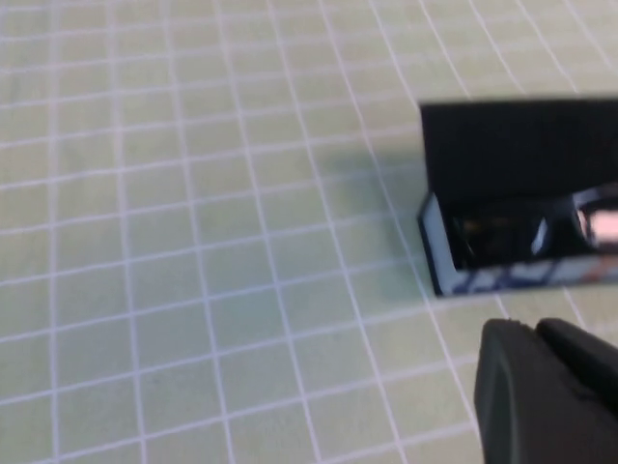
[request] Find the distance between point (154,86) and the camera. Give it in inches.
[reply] 19.5
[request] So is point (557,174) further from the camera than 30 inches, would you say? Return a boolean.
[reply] false
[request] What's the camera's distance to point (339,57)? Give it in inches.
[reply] 20.6
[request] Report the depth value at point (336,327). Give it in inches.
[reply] 15.2
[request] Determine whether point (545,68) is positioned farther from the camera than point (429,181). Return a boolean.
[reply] true
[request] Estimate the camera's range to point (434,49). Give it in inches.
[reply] 21.1
